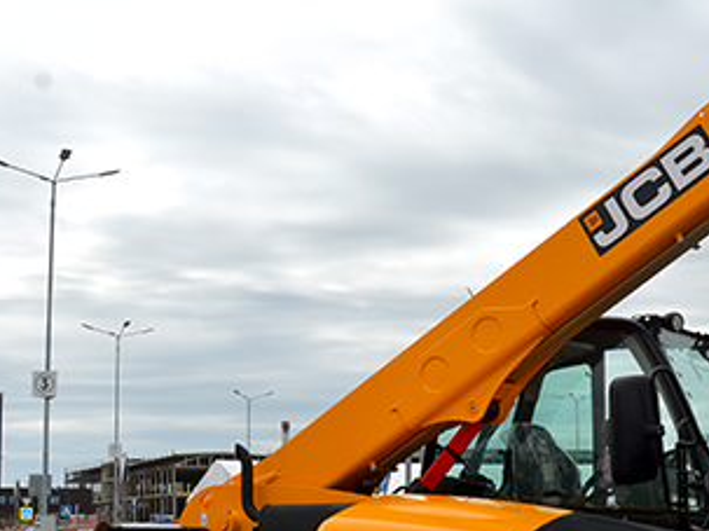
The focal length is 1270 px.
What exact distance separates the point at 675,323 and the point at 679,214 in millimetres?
943

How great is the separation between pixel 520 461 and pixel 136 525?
269cm

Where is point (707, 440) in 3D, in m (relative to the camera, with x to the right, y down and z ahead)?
(1.77, 0.88, 6.20)

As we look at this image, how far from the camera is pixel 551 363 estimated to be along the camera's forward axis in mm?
6681

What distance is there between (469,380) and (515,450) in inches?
19.1

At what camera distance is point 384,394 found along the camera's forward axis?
6.92 m

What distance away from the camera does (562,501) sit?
636cm

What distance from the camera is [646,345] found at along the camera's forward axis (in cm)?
643

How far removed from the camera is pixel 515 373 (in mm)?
6529

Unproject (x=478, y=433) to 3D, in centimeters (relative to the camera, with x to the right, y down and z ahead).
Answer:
(66, 90, 671)

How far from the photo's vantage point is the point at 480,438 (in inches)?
266

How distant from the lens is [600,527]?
5633 millimetres

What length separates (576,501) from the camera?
6294mm

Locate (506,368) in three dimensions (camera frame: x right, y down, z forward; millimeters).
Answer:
(783, 529, 6467)

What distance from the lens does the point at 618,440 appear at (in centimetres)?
549

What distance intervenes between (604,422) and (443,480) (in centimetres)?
98

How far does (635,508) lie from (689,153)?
1763 mm
